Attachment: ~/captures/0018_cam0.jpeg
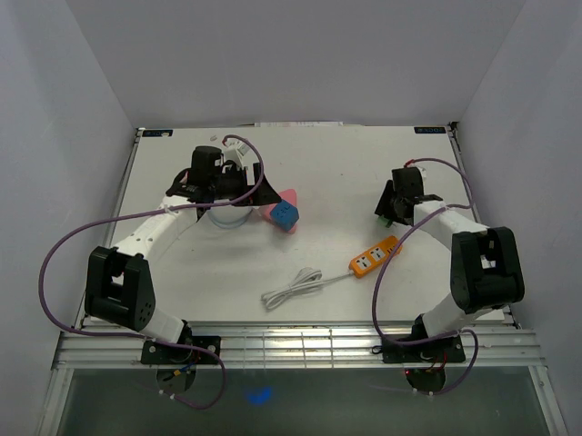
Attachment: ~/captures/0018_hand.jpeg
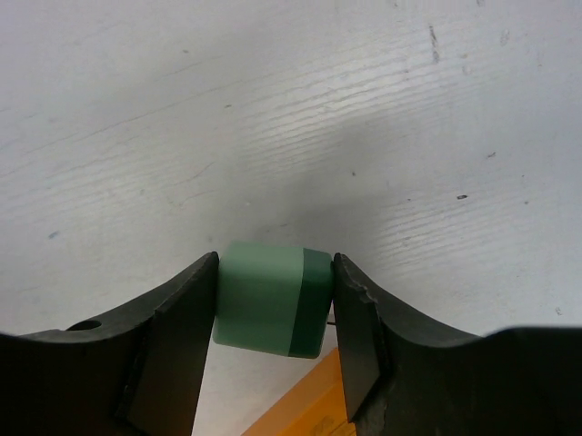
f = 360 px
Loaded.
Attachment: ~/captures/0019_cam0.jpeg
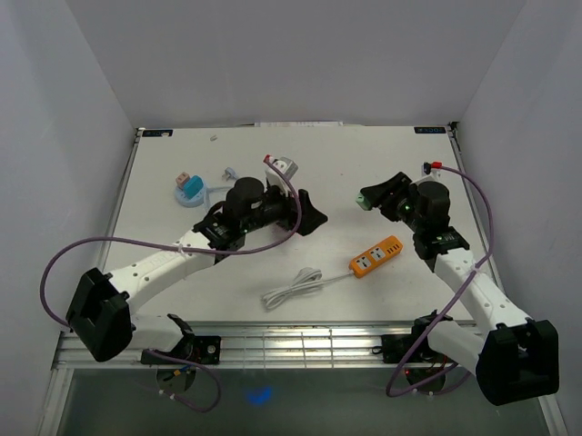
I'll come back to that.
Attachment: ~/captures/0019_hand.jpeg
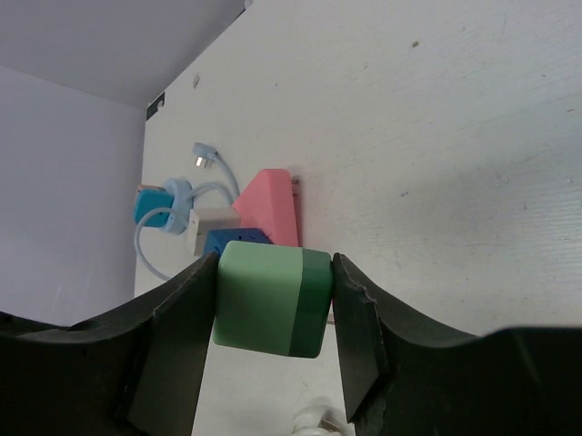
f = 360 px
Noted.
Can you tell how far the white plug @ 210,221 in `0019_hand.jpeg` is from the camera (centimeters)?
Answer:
about 42.0 centimetres
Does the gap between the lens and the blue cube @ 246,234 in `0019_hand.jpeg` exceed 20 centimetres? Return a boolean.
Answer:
true
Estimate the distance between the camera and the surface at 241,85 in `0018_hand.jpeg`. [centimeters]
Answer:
about 17.0 centimetres
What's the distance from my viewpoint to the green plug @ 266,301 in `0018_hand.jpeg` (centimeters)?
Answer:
about 13.5 centimetres
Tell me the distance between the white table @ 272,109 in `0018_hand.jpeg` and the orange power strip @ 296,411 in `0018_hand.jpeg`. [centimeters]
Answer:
about 15.1 centimetres
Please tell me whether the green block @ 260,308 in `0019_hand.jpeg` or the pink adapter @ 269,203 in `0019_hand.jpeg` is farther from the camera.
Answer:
the pink adapter
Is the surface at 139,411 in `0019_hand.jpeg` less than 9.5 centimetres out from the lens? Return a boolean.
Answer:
true
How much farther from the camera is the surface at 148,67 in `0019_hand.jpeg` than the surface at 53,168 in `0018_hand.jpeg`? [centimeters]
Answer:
56.4 centimetres
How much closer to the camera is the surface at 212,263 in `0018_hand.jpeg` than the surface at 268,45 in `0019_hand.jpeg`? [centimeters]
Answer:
37.4 centimetres
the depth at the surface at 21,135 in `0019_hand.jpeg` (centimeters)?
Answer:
about 74.1 centimetres
